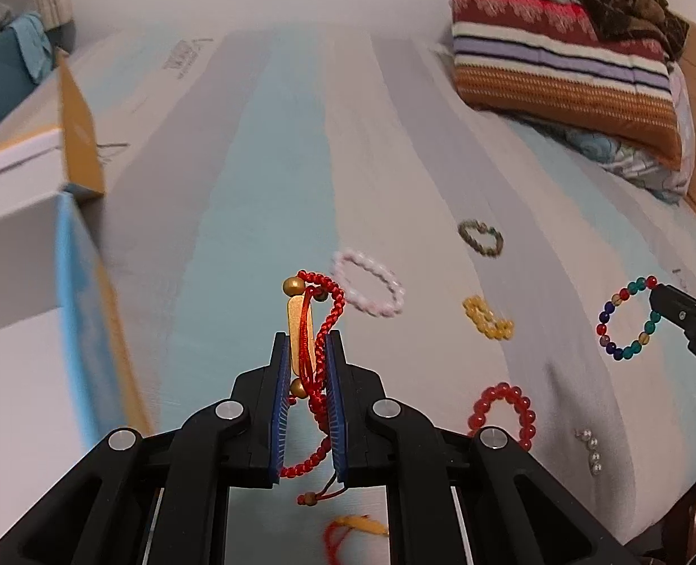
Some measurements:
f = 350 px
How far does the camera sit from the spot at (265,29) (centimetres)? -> ~85.8 centimetres
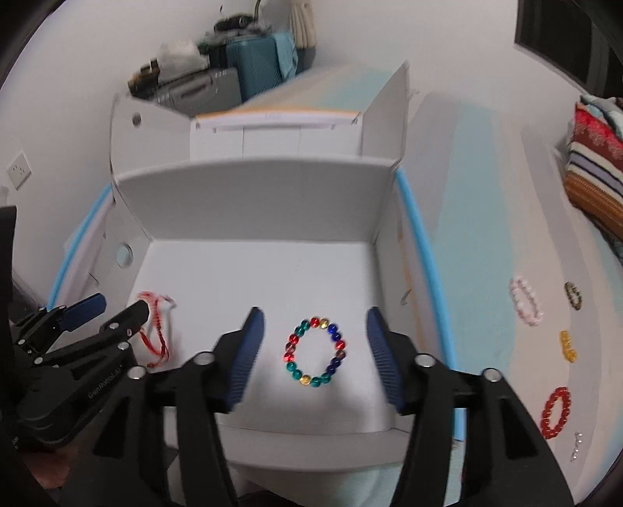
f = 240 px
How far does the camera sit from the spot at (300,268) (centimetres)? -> ~28.0 centimetres
